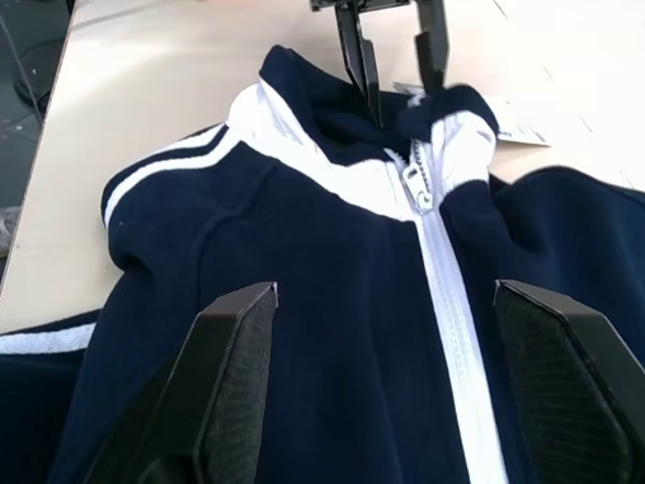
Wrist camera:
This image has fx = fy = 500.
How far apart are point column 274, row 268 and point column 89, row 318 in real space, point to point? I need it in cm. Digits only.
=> 8.0
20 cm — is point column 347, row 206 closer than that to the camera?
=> no
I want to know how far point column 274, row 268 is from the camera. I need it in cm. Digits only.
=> 20.7
